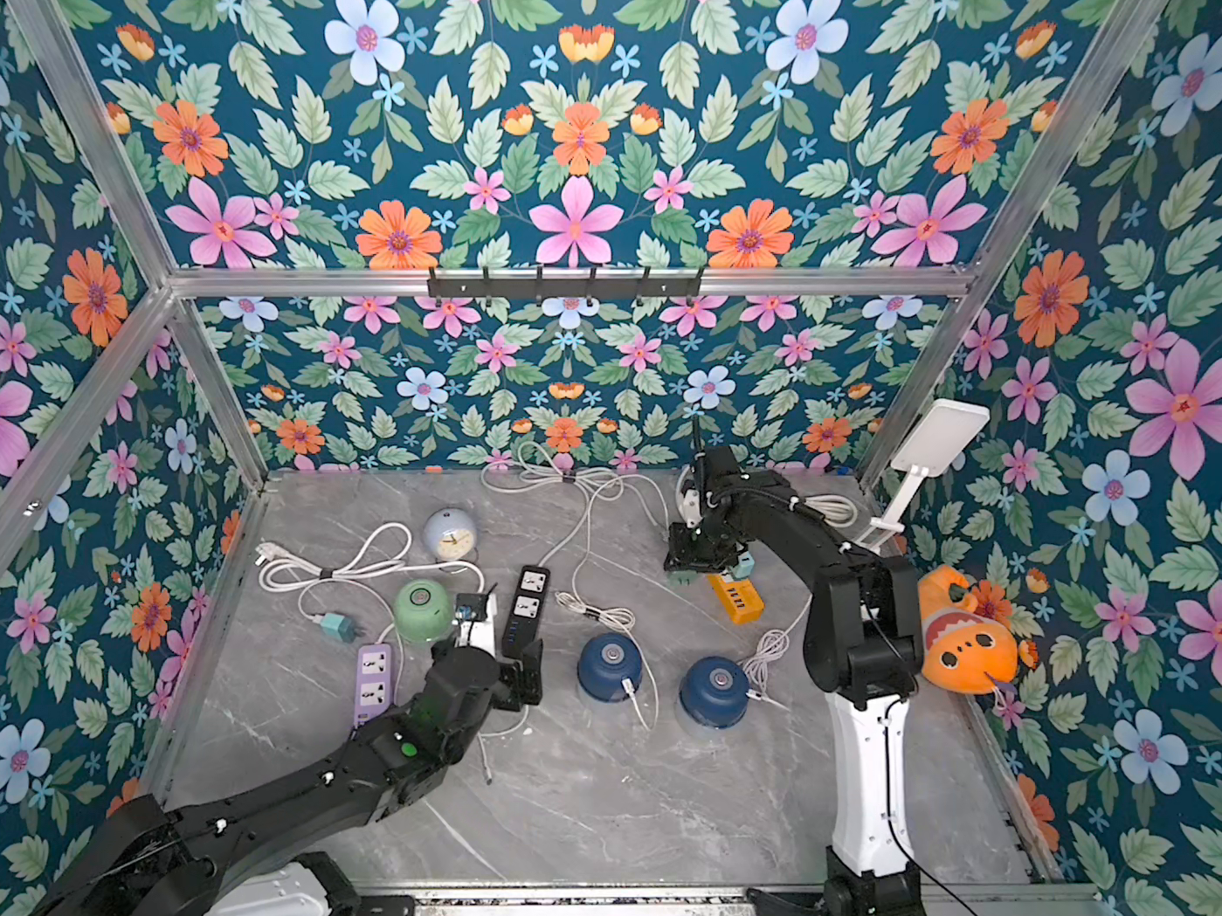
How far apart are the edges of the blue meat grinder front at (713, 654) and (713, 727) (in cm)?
9.5
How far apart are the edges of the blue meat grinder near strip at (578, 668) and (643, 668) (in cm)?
8.7
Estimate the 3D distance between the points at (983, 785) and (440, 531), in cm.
84.9
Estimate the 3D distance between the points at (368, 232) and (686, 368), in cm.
55.1
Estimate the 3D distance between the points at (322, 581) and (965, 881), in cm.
98.6
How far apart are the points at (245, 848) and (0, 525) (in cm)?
44.5
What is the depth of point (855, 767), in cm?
64.1
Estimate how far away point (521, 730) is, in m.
0.904
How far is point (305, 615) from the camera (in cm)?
100.6
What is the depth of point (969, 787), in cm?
85.9
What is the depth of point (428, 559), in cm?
108.8
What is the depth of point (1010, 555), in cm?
91.9
